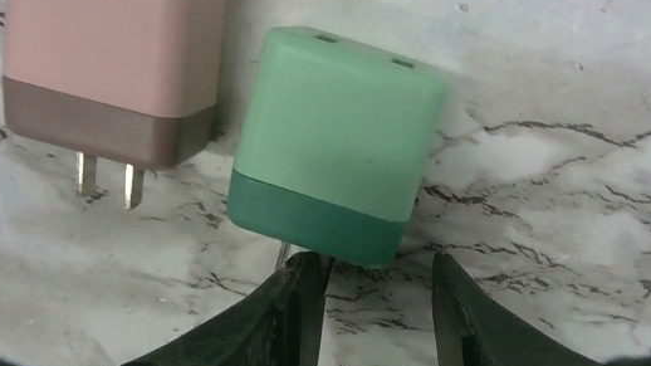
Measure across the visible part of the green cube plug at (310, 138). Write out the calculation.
True span ~ 4.0 cm
Opposite edges: (245, 118), (423, 174)
Span in the image = sqrt((423 - 245)**2 + (174 - 118)**2) = 187 px
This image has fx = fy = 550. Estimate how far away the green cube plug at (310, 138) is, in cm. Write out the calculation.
Distance from the camera = focal length * true span / span in the image = 550 * 4.0 / 187 = 11.8 cm
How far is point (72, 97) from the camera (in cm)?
11.5
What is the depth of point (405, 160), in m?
0.116
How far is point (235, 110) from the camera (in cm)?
14.3
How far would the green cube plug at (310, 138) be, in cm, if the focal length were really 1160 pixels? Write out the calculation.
Distance from the camera = focal length * true span / span in the image = 1160 * 4.0 / 187 = 24.8 cm
